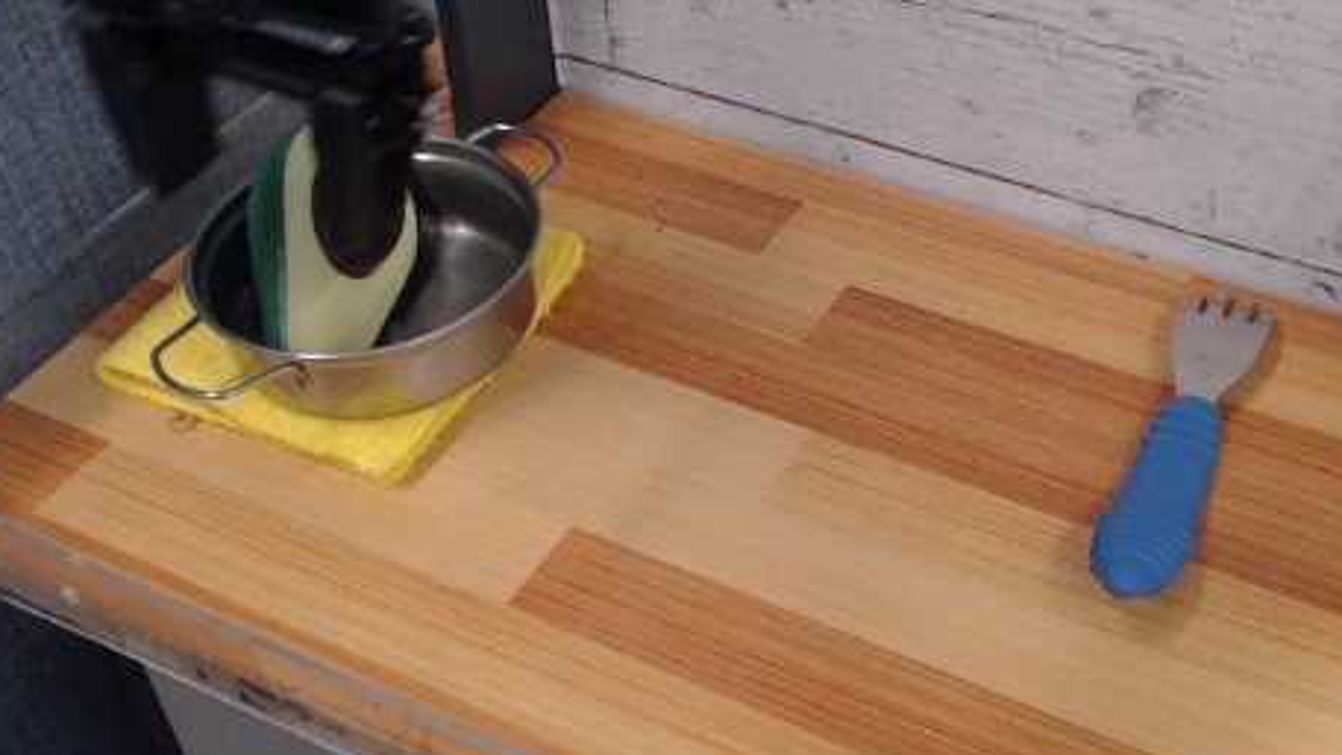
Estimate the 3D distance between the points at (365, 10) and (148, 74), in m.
0.067
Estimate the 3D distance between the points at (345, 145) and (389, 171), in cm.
3.4
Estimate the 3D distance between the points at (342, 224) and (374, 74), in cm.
4.3
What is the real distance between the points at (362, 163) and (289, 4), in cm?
3.9
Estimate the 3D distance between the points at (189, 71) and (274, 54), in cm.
4.1
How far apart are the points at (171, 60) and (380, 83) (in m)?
0.060
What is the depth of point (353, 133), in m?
0.418
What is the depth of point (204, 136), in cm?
47.1
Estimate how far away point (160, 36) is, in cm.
43.5
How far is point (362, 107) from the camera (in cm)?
41.4
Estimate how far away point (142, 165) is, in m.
0.455
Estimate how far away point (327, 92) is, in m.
0.415
